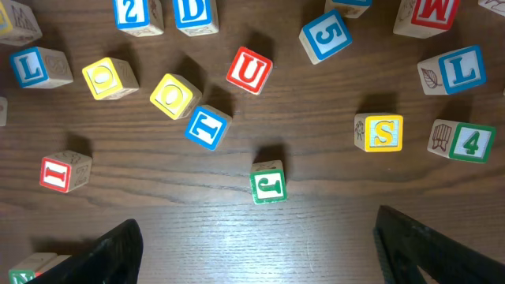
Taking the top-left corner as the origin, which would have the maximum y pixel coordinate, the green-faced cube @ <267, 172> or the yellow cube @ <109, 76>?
the green-faced cube
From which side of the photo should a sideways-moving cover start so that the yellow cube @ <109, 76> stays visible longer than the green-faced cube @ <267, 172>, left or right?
right
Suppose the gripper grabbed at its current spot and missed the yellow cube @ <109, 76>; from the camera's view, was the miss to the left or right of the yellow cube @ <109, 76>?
right
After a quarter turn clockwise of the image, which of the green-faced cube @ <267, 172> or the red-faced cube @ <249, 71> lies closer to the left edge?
the green-faced cube
